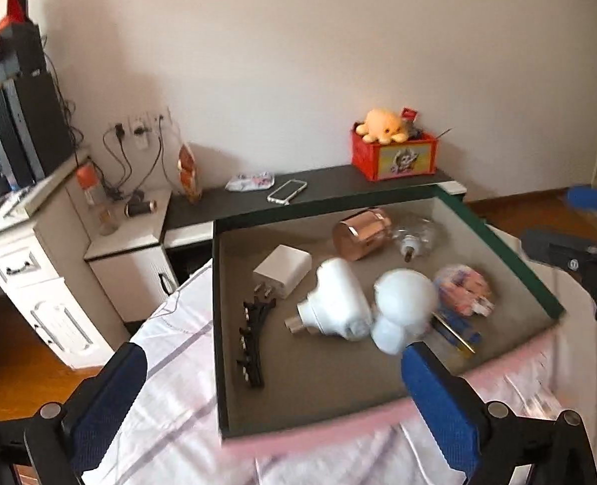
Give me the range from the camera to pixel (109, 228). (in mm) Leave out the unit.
947
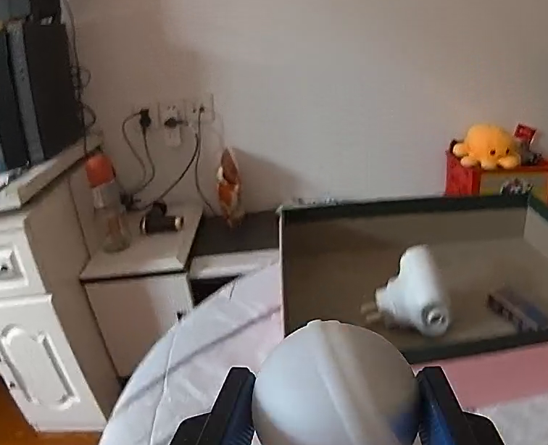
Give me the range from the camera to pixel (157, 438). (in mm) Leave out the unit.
258
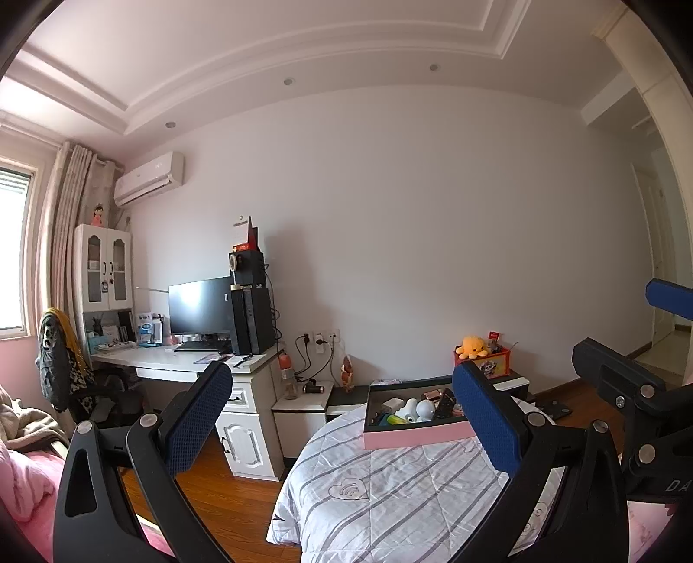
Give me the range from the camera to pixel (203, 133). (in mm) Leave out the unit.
1822
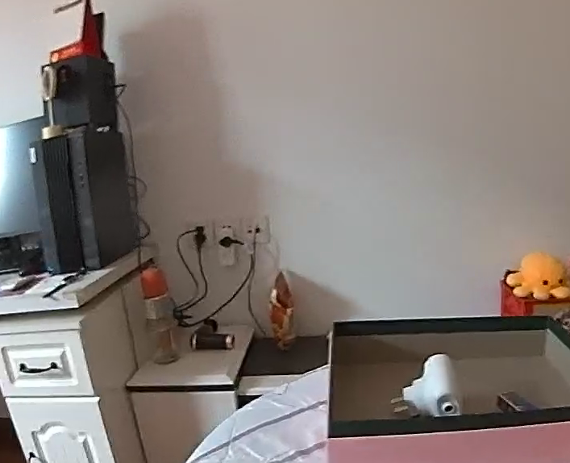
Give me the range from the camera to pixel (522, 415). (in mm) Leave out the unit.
340
